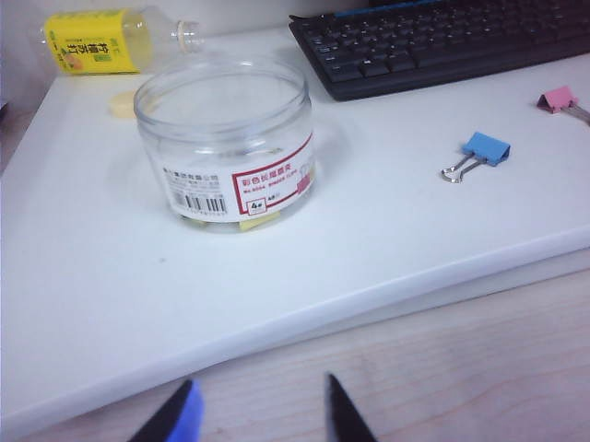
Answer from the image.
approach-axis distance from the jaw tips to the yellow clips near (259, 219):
14.6 cm
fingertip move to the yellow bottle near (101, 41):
19.3 cm left, 3.4 cm up, 38.4 cm forward
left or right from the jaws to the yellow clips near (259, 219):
left
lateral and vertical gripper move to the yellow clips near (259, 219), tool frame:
1.7 cm left, 3.6 cm down
